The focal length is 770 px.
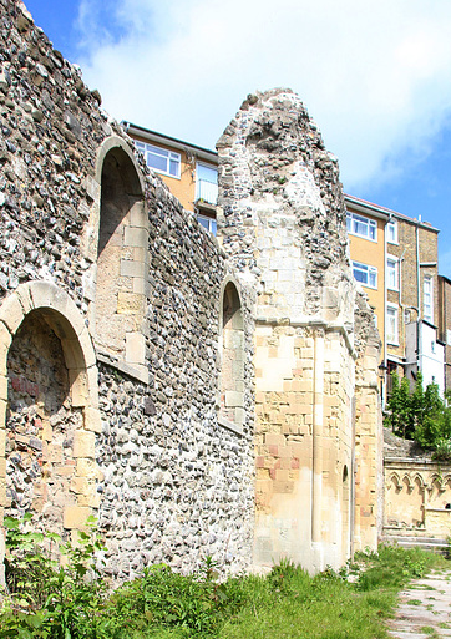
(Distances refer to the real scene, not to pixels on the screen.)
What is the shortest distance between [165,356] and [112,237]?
1.48m

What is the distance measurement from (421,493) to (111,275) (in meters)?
18.9

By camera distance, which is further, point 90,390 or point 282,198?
point 282,198

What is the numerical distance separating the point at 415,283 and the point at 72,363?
35.6m

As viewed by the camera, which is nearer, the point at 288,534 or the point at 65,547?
the point at 65,547

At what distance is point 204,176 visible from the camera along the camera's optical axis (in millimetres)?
31292

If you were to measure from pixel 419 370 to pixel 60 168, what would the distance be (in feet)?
114

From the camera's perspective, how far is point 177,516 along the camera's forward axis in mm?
8835

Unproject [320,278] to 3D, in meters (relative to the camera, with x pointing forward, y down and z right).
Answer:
(13.10, -0.70, 1.62)

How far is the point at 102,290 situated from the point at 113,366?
3.94 feet

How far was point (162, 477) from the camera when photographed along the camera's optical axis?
8.44 meters

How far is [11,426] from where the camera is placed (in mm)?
5961

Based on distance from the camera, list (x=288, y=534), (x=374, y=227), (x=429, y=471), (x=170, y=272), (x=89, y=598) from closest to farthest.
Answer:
1. (x=89, y=598)
2. (x=170, y=272)
3. (x=288, y=534)
4. (x=429, y=471)
5. (x=374, y=227)

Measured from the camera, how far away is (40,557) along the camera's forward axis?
18.4 ft

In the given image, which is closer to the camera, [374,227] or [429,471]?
[429,471]

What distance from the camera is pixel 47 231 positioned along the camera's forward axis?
6.20 meters

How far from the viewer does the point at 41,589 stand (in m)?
5.52

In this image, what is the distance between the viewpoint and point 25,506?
6.00m

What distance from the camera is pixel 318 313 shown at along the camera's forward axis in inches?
509

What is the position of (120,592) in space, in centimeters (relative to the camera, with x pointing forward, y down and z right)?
(677, 241, -93)

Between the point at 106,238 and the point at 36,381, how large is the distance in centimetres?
237

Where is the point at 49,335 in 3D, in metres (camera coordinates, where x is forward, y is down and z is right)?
(6.48, 0.14, -1.48)

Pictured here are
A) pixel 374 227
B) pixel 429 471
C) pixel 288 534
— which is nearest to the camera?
pixel 288 534
